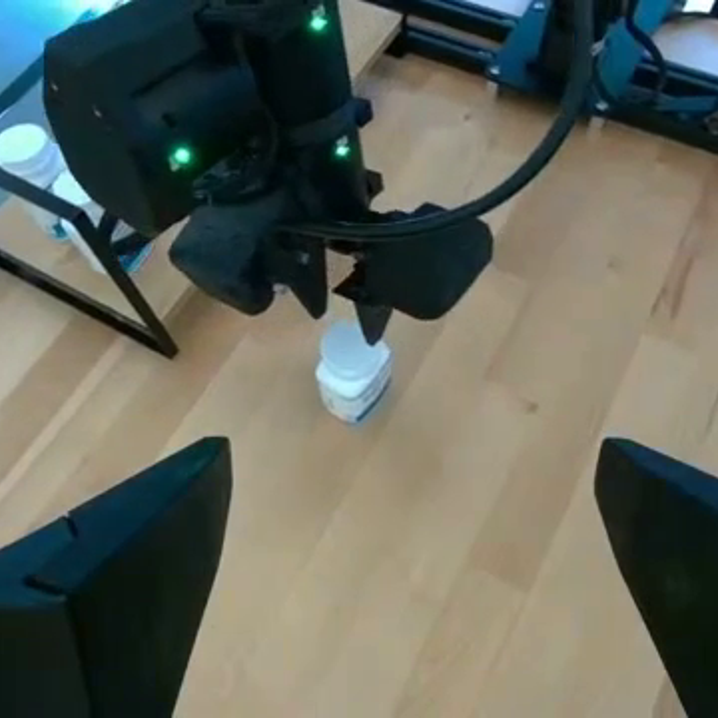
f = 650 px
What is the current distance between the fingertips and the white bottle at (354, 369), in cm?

about 31.4 centimetres

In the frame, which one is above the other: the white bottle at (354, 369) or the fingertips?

the white bottle at (354, 369)

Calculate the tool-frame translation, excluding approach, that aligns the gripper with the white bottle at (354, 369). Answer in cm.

1.0 centimetres to the left / 9.1 centimetres down

